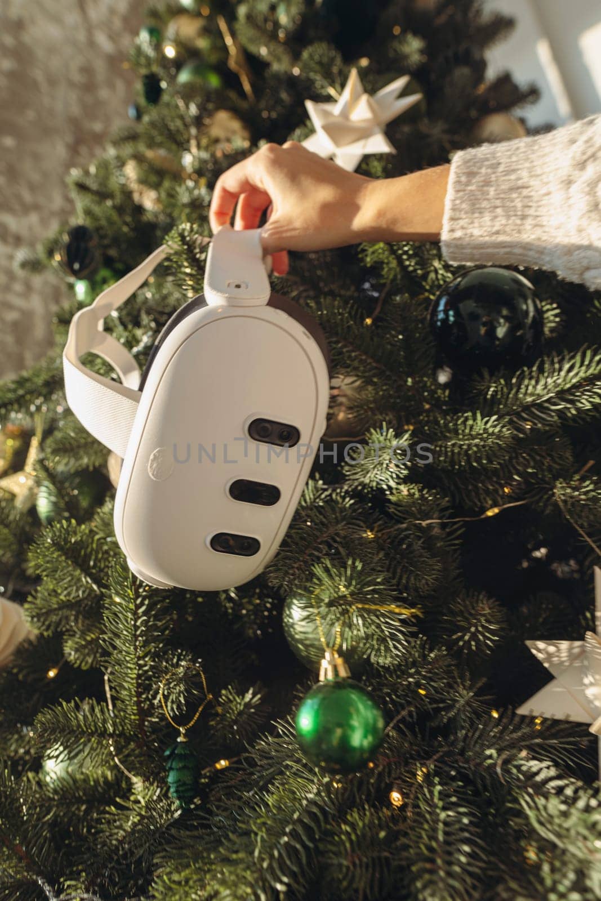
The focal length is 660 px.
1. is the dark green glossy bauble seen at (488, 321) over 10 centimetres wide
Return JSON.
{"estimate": false}
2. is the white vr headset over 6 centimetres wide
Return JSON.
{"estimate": true}
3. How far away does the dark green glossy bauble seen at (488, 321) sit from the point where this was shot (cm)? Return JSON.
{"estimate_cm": 45.0}
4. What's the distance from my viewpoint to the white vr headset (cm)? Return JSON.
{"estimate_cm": 38.7}
